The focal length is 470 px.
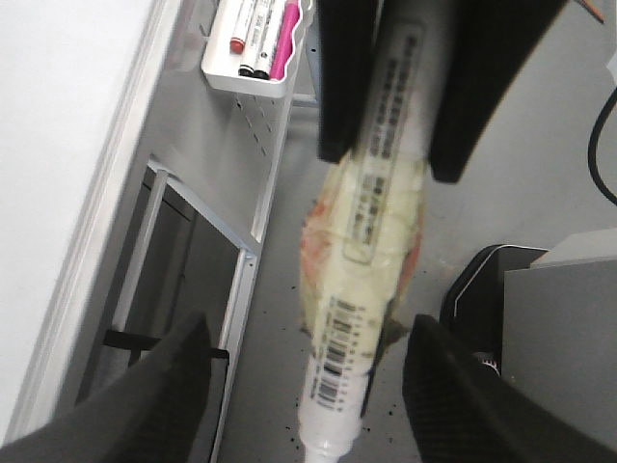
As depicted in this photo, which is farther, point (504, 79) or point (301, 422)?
point (301, 422)

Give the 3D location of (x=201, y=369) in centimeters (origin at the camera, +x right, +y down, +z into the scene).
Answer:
(-2.4, 3.4, 10.4)

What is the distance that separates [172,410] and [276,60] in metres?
0.424

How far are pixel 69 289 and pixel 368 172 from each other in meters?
0.228

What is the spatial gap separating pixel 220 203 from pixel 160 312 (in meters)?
0.577

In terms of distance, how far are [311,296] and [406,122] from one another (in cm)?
4.4

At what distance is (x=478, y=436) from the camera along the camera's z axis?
0.242 ft

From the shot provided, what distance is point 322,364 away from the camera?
0.100 m

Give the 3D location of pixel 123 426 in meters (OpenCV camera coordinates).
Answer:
(-0.026, 0.030, 0.068)

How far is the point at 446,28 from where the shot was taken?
0.078 m

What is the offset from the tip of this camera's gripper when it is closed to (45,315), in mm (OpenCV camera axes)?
(-138, 21, 136)

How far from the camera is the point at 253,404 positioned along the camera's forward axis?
100.6 centimetres

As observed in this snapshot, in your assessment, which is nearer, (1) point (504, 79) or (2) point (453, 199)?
(1) point (504, 79)

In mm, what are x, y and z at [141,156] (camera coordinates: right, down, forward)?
(-109, -36, 310)

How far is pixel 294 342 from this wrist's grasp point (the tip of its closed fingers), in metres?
0.959

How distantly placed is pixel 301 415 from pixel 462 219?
103.8 centimetres

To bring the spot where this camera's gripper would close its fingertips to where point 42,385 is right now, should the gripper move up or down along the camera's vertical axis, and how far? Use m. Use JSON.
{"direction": "down", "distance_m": 0.056}

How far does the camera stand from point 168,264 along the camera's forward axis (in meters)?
1.027

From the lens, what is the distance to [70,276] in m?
0.261

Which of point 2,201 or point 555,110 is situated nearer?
point 2,201

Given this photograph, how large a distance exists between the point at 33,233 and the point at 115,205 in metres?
0.045

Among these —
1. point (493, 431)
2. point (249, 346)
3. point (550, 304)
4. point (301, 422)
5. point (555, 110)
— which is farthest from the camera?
point (555, 110)

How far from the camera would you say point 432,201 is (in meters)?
1.112

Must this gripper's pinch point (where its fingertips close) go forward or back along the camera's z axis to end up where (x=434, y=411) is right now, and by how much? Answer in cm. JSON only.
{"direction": "back", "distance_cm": 2.2}

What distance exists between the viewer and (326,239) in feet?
0.327

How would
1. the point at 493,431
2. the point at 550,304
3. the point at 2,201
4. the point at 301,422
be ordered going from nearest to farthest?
the point at 493,431 < the point at 301,422 < the point at 2,201 < the point at 550,304

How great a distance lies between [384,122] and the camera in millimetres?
84
